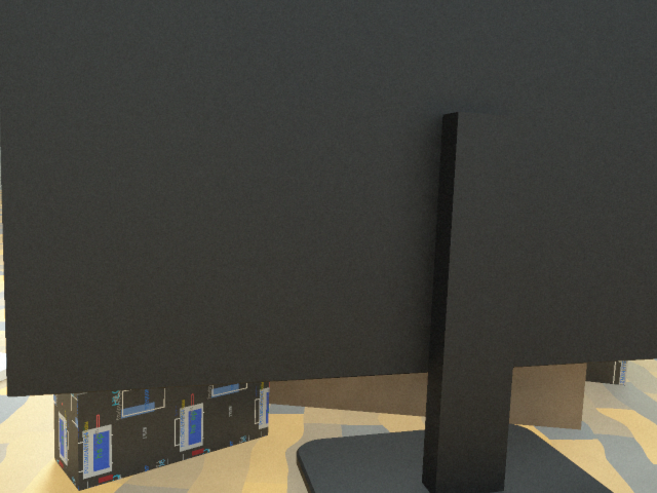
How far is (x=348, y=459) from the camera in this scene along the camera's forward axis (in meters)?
0.488

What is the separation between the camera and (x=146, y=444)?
481 mm

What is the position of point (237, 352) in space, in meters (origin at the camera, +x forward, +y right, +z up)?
(0.410, -0.060, -0.070)

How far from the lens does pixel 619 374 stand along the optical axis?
707 millimetres

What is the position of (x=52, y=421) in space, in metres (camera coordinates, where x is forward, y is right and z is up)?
(0.575, -0.251, -0.160)

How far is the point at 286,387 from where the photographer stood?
62.3 cm

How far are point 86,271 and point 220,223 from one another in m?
0.084

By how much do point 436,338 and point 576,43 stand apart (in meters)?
0.239

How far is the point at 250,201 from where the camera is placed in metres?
0.399

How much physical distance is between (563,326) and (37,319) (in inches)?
14.52

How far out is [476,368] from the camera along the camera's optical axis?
0.424 m

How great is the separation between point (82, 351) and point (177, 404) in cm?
12.6

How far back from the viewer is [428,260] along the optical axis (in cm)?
43.3

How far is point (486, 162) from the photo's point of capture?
1.331 feet

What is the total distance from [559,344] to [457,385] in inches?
4.13

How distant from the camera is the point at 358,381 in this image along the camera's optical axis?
60.9cm

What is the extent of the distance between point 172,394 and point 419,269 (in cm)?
22.0

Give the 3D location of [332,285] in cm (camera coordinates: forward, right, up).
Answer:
(41.9, 0.3, -2.6)
